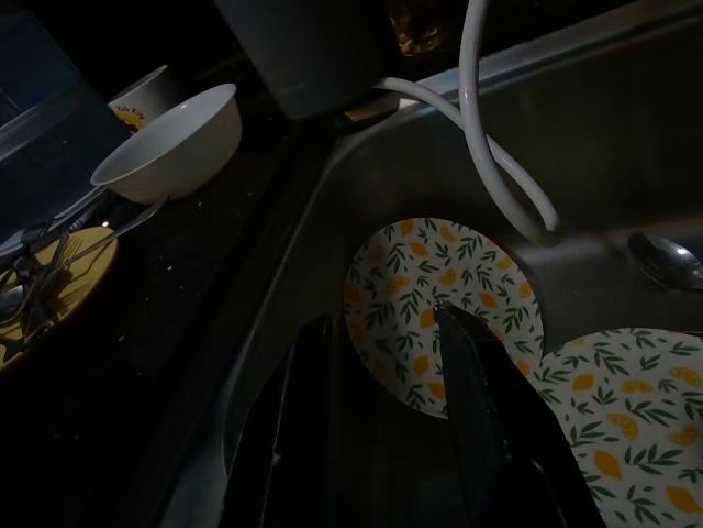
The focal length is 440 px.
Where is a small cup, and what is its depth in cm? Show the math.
Location: (152, 96)
Edge pixels: (120, 117), (172, 81)
Size in pixels = sqrt((172 - 120)^2 + (117 - 81)^2) = 63 px
Actual size: about 7.2 cm
Distance = focal length * actual size / size in pixels = 440 * 7.2 / 63 = 50.3 cm
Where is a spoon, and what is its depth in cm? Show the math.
Location: (670, 264)
Edge pixels: (656, 281), (676, 243)
Size in pixels = sqrt((676 - 656)^2 + (281 - 243)^2) = 43 px
Actual size: about 3.5 cm
Distance = focal length * actual size / size in pixels = 440 * 3.5 / 43 = 35.8 cm
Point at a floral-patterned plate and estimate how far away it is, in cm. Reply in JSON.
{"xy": [419, 263], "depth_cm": 39.8}
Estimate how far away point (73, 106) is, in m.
0.490
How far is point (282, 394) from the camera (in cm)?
7.7
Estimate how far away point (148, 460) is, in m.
0.194
